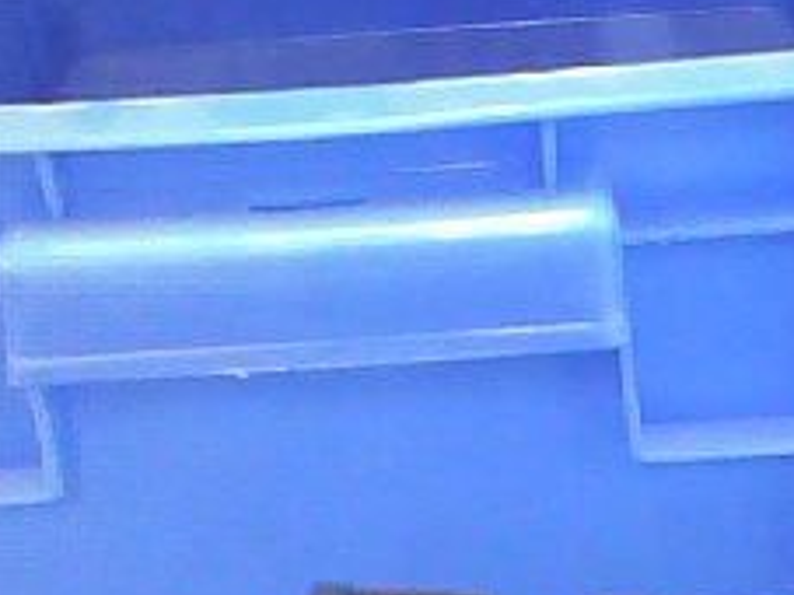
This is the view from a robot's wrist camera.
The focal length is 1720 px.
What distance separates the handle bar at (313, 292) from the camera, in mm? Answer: Roughly 287 mm from the viewpoint.
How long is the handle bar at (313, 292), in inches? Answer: Around 4.0 in, longest side.
